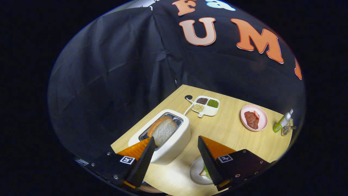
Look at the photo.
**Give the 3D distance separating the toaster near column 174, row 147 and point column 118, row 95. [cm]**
Straight-line distance, the toaster near column 174, row 147 to point column 118, row 95: 68.5 cm.

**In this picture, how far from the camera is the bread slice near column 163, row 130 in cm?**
The z-distance from the camera to the bread slice near column 163, row 130 is 22.8 cm.

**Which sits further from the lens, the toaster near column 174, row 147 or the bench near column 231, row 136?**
Seen from the camera, of the bench near column 231, row 136 and the toaster near column 174, row 147 the further one is the bench.

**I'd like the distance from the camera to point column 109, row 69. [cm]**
From where the picture was taken, point column 109, row 69 is about 51.3 cm away.

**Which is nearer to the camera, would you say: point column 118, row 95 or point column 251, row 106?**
When point column 118, row 95 and point column 251, row 106 are compared by distance to the camera, the closer is point column 251, row 106.

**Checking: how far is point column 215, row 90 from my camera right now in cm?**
Point column 215, row 90 sits 77.0 cm from the camera.

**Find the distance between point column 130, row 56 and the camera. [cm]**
The z-distance from the camera to point column 130, row 56 is 61.1 cm.

